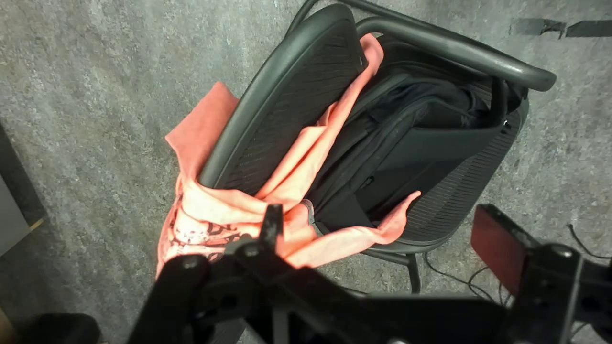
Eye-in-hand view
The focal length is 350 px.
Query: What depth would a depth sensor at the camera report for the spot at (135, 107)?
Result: The depth is 4.4 feet.
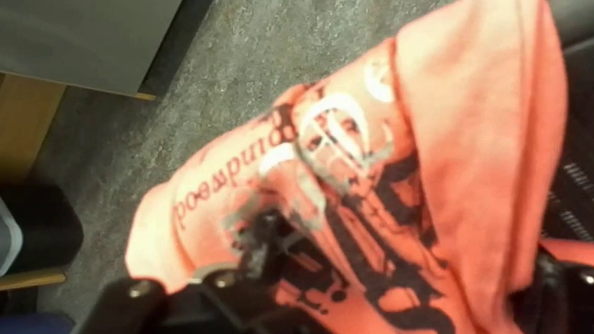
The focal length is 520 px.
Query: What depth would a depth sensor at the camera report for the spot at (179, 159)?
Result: The depth is 5.5 feet.
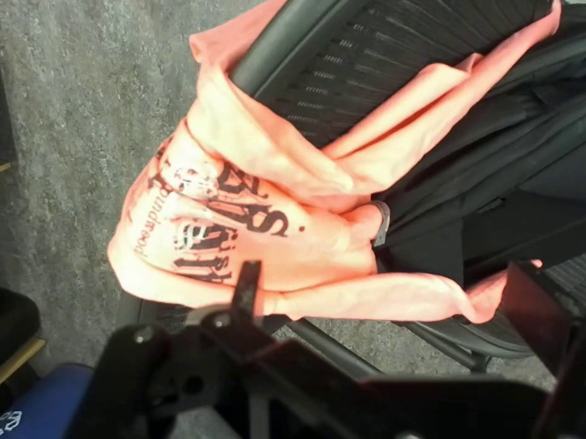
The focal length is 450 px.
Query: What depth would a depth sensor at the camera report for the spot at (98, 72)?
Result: The depth is 4.4 feet.
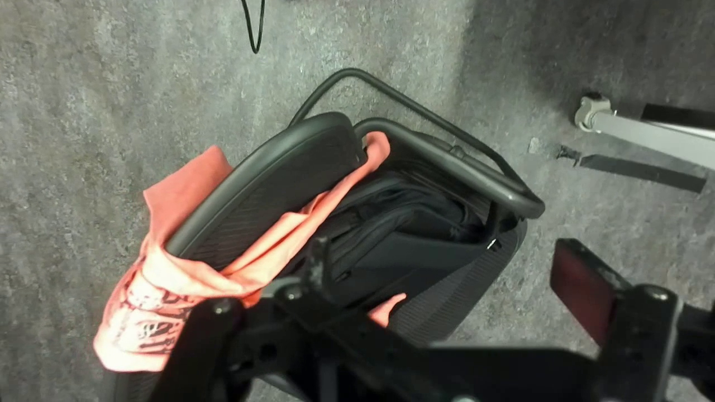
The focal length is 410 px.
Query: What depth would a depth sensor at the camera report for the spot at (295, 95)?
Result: The depth is 4.2 feet.
